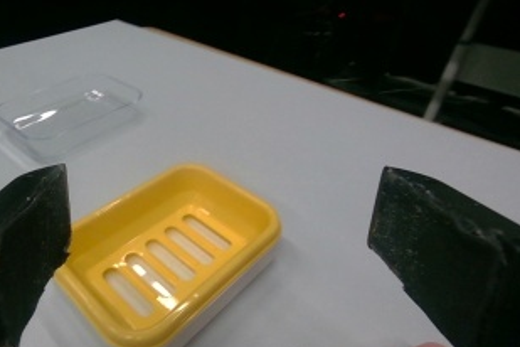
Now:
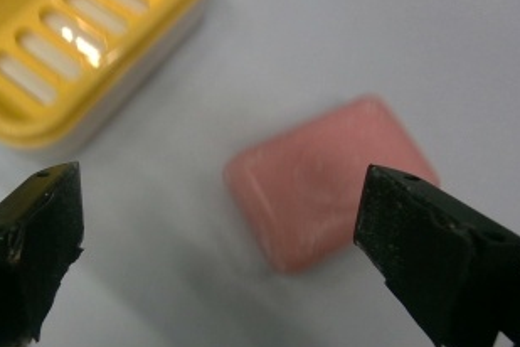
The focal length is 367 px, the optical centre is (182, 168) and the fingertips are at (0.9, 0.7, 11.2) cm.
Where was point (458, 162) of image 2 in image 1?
out of view
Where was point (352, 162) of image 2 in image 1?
out of view
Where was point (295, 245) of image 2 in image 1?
out of view
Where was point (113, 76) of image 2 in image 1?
[206, 301]
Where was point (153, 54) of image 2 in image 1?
[236, 285]
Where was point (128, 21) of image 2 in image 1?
[215, 256]
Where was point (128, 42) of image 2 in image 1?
[216, 273]
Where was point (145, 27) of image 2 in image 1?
[231, 262]
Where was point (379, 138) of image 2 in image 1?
out of view
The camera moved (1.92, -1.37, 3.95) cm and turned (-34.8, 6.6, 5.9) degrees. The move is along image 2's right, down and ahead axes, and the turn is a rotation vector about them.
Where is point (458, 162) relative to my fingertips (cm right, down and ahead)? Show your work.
Match in image 1: out of view, so can't triangulate
Depth by eye ≈ 18.2 cm
Right of the camera = (x - centre x) · depth / focal length = (458 - 182) · 18.2 / 367 = 13.7 cm
Down from the camera = (y - centre y) · depth / focal length = (162 - 168) · 18.2 / 367 = -0.3 cm
From the fingertips = (right, down, depth) - fingertips = (13.7, -0.3, 18.2) - (0.9, 0.7, 11.2) = (12.8, -1.0, 7.0) cm
Would the fingertips close on that exact spot? no
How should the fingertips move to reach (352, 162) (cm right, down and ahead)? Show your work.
Match in image 1: out of view, so can't triangulate
Depth by eye ≈ 14.9 cm
Right of the camera = (x - centre x) · depth / focal length = (352 - 182) · 14.9 / 367 = 6.9 cm
Down from the camera = (y - centre y) · depth / focal length = (162 - 168) · 14.9 / 367 = -0.2 cm
From the fingertips = (right, down, depth) - fingertips = (6.9, -0.2, 14.9) - (0.9, 0.7, 11.2) = (6.0, -0.9, 3.7) cm
Would the fingertips close on that exact spot? no
